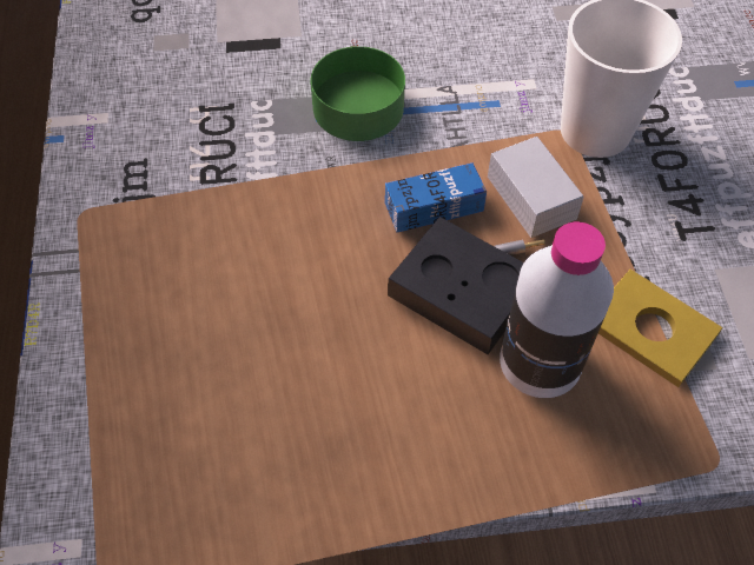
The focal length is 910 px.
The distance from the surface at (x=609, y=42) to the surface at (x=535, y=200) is 0.157 m.
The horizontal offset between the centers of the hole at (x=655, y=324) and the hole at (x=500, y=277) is 0.118 m.
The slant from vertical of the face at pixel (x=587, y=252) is 90 degrees.
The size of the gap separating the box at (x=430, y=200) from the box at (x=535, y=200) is 0.016 m.
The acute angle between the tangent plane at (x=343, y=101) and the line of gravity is 90 degrees.
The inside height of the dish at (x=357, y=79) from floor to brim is 0.028 m.
